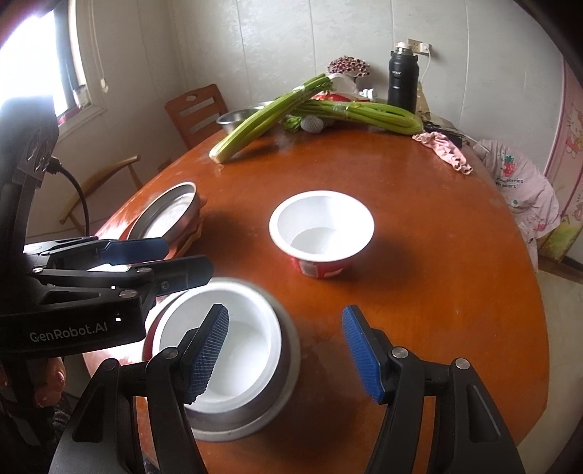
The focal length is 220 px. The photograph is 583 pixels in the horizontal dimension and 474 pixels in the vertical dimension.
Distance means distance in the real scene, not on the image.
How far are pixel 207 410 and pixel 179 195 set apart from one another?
0.314 meters

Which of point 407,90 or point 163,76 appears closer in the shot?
point 407,90

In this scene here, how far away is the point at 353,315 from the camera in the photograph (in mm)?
104

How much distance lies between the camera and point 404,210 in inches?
12.22

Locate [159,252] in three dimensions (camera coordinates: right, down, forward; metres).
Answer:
(-0.102, 0.003, 0.160)

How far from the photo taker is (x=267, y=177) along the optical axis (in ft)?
1.328

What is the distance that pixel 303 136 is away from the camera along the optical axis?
533 mm

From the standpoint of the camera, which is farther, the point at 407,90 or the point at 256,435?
the point at 407,90

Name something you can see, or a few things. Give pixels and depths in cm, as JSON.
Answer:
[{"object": "lone bowl", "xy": [323, 226], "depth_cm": 28.7}, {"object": "inner bowl", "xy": [233, 350], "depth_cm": 19.3}, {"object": "steel bowl", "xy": [287, 350], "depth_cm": 15.0}]

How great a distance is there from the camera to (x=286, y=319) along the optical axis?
0.170 metres

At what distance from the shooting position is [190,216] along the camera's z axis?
26.3 centimetres

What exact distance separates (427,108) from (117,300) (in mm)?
1035

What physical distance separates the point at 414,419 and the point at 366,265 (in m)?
0.218

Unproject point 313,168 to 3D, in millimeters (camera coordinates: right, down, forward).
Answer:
(51, -154, 410)

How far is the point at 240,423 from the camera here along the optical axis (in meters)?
0.119

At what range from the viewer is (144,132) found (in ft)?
3.127

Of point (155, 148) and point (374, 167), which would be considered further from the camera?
point (155, 148)

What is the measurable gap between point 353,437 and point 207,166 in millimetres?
546
